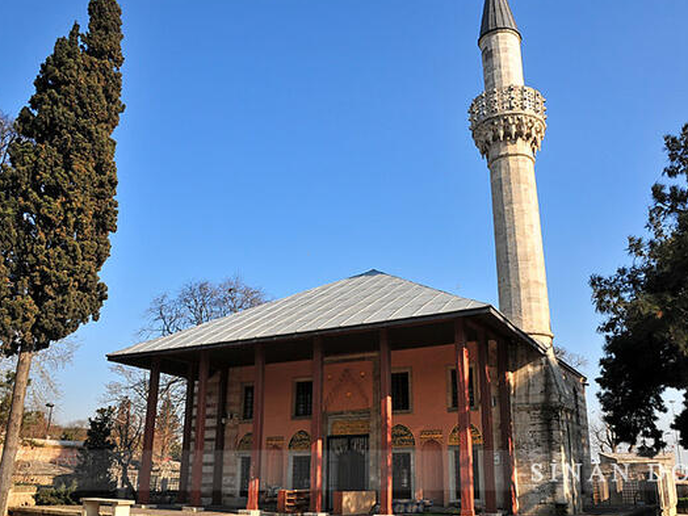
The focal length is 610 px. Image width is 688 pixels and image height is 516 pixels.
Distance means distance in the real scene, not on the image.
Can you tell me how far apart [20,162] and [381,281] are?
10.6m

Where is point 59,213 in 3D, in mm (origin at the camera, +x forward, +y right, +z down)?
(15837, -7167, -1126)

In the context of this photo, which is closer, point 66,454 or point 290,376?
point 290,376

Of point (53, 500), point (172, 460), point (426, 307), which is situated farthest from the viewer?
point (172, 460)

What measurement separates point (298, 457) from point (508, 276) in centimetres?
868

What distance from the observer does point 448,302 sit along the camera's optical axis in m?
14.5

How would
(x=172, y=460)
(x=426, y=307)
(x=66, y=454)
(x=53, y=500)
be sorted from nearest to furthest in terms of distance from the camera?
1. (x=426, y=307)
2. (x=53, y=500)
3. (x=66, y=454)
4. (x=172, y=460)

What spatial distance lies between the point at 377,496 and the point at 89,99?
1359cm

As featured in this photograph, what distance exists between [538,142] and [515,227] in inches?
145

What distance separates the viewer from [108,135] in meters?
17.5

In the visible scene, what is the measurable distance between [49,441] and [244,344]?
1848 cm

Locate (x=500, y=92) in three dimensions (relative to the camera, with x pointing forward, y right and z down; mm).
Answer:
(20984, 5437, -5720)

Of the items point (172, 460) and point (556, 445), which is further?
point (172, 460)

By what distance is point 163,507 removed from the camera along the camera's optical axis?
1695cm

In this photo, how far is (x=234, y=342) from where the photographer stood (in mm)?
16018

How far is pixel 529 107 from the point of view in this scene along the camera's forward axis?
20614mm

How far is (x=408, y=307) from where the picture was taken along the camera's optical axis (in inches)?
587

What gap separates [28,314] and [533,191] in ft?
49.5

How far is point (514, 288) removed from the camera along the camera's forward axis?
62.0 feet

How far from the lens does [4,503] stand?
47.0ft

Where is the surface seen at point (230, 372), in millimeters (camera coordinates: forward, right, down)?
(21226, -3879, 3923)

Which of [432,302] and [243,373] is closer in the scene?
[432,302]

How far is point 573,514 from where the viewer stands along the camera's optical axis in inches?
623
